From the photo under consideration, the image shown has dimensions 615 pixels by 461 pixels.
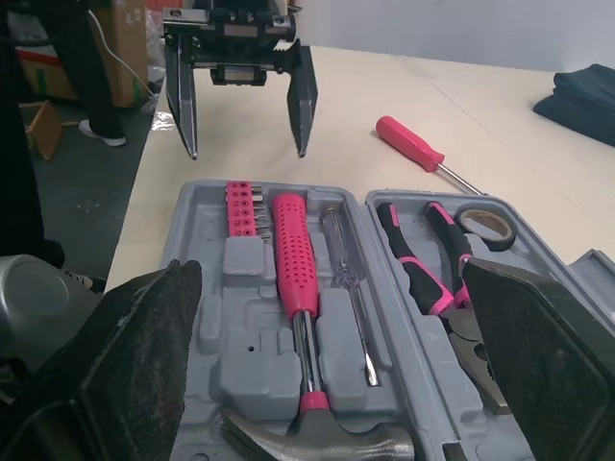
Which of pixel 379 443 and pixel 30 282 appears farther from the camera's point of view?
pixel 30 282

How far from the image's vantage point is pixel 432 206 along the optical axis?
275 millimetres

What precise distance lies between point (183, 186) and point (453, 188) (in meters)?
0.233

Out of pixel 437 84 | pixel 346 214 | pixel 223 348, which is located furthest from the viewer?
pixel 437 84

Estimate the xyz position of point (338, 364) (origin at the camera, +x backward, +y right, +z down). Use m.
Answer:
(-0.170, 0.014, 0.060)

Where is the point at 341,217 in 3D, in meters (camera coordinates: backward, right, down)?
(-0.261, 0.023, -0.010)

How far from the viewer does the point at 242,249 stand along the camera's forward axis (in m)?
0.215

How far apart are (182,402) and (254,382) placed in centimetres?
8.3

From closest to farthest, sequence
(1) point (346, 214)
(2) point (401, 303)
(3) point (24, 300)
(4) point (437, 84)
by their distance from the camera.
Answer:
(2) point (401, 303) → (1) point (346, 214) → (3) point (24, 300) → (4) point (437, 84)

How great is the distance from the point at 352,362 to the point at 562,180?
0.349 m

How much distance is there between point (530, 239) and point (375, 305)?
0.143 m

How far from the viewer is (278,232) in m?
0.232

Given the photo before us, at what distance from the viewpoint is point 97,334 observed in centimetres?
5.9

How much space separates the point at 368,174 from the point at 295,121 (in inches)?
4.58

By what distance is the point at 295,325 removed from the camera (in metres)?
0.186

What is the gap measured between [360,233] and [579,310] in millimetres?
175

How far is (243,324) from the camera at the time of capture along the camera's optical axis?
0.611ft

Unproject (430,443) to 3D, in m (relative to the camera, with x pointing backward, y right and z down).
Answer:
(-0.144, 0.047, 0.081)

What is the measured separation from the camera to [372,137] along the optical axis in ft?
1.319

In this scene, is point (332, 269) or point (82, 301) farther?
point (82, 301)

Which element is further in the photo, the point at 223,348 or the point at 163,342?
the point at 223,348

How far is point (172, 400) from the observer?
74 millimetres

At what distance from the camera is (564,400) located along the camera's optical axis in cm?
6.2
